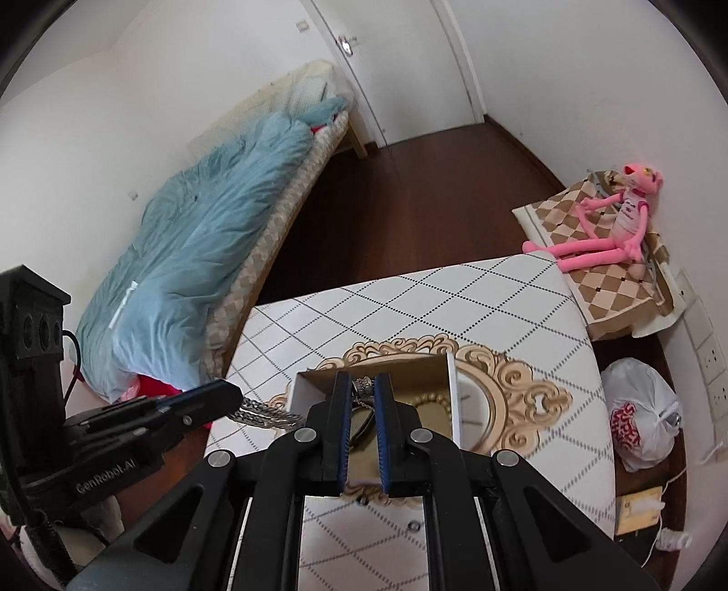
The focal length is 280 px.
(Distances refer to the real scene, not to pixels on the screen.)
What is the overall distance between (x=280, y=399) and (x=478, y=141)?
2.015m

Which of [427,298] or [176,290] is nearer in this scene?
[427,298]

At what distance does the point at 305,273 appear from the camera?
1.352 meters

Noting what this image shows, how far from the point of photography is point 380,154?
6.532ft

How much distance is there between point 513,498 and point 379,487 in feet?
0.858

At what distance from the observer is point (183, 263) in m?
0.558

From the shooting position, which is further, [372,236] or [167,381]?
[372,236]

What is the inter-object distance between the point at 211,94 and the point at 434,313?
2.604m

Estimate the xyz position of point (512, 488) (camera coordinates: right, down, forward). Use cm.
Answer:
(3.8, 4.5, 5.3)

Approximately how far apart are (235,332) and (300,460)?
0.656 meters

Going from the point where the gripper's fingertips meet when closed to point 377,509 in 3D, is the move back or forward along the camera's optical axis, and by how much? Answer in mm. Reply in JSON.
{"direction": "forward", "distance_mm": 118}

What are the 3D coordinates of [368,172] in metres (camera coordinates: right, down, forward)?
(0.048, -0.983, 1.845)

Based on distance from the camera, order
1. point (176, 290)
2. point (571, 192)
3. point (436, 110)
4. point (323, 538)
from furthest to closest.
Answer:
point (436, 110) → point (571, 192) → point (176, 290) → point (323, 538)

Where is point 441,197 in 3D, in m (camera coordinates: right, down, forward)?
(0.403, -0.567, 1.314)

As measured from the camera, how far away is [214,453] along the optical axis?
6.5 centimetres

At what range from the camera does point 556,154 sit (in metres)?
0.865

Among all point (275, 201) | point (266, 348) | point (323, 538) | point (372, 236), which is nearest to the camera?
point (323, 538)

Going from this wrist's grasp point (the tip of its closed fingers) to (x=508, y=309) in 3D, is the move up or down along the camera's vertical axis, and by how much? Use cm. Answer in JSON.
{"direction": "up", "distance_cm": 3.5}

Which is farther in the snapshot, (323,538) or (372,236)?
(372,236)

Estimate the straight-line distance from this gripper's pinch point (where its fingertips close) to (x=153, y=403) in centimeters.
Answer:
14.0

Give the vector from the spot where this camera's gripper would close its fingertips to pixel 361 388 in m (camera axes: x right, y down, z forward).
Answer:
(-0.002, 0.006, 0.015)

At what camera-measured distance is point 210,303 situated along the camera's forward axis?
0.580 m

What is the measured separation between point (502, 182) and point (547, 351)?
4.201 ft

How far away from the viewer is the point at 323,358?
1.331ft

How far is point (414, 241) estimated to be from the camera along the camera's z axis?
1.185m

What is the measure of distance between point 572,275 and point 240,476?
0.742m

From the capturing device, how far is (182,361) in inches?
18.31
